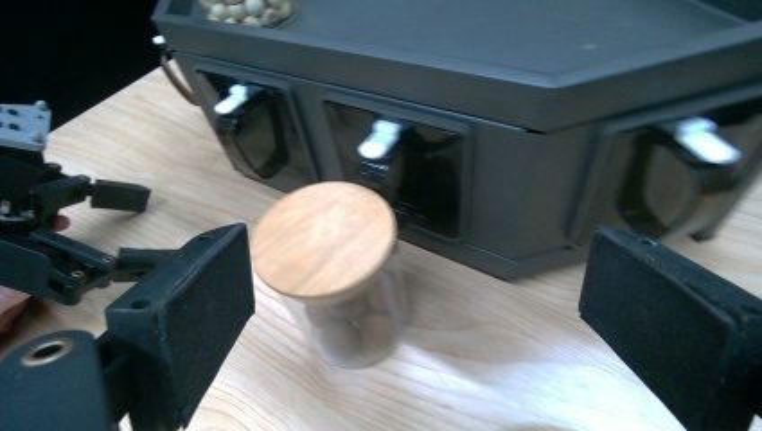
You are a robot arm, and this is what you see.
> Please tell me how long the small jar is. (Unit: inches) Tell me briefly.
The overall length of the small jar works out to 4 inches.
